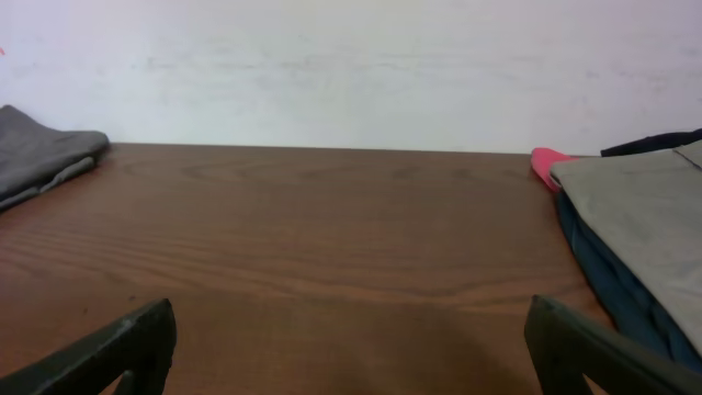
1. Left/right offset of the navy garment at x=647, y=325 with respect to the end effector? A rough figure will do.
Compared with the fingertips, the navy garment at x=647, y=325 sits off to the side by 24 centimetres right.
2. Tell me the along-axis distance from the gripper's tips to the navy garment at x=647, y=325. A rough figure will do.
The approach depth from the fingertips to the navy garment at x=647, y=325 is about 15 centimetres.
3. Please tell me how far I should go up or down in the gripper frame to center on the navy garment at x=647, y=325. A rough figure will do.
The TCP, moving up or down in the end effector's frame to center on the navy garment at x=647, y=325, needs to go 14 centimetres down.
